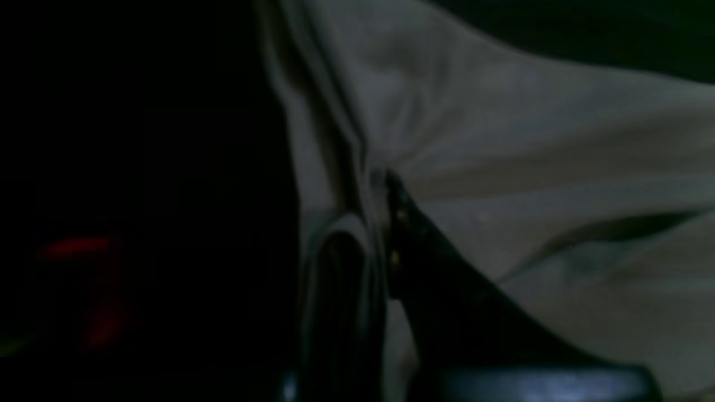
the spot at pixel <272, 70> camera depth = 5.9 in.
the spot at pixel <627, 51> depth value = 6.5 in.
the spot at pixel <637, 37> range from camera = 6.5 in.
